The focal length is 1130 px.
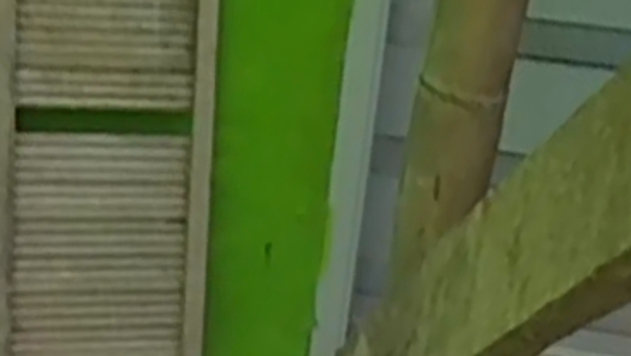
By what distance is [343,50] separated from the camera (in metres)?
1.449

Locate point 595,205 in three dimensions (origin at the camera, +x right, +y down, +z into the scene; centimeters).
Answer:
(10.6, 1.0, 43.2)

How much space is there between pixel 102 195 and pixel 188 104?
148mm

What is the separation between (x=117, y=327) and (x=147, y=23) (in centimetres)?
37.0

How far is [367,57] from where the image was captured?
1.455m

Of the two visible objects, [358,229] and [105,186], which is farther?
[358,229]

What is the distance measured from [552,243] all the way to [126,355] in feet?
3.265

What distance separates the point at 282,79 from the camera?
1434 millimetres

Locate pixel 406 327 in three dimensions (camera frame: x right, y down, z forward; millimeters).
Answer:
(54, 90, 679)

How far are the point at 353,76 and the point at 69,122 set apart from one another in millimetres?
377

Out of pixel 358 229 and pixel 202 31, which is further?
pixel 358 229

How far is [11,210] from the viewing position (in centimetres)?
129.4

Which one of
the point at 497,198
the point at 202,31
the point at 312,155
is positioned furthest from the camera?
the point at 312,155

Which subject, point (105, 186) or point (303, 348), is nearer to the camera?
point (105, 186)

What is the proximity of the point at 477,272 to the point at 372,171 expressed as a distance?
0.966 meters

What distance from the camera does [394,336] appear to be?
70.7cm

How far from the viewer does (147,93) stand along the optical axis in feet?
4.351

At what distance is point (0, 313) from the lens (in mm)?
1318

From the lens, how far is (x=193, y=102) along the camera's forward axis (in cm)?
132.7

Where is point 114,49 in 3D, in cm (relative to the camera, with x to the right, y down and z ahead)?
(-23.4, -15.0, 130.6)

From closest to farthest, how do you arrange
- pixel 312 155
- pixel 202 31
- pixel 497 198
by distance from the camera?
pixel 497 198, pixel 202 31, pixel 312 155

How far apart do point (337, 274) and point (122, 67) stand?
434mm

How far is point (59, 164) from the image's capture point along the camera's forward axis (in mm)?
1304
